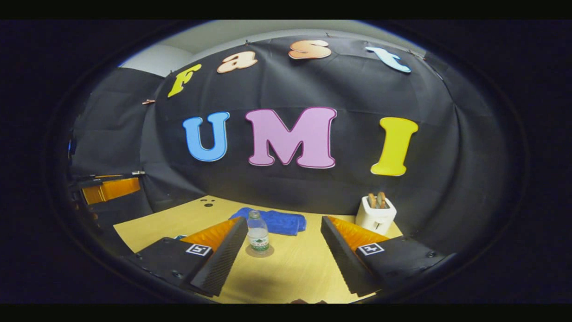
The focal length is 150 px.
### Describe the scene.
A fisheye view shows two gripper fingers reaching over a light wooden table, with a clear bottle, a folded blue cloth and a white container holding brown items on it. Behind the table is a black backdrop with large colorful letters spelling "Fast UMI".

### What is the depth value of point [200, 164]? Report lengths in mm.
712

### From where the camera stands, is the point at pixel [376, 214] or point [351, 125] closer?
point at pixel [376, 214]

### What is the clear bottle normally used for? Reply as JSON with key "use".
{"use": "holding liquid such as drinking water"}

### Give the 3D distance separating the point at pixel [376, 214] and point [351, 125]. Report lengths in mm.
408

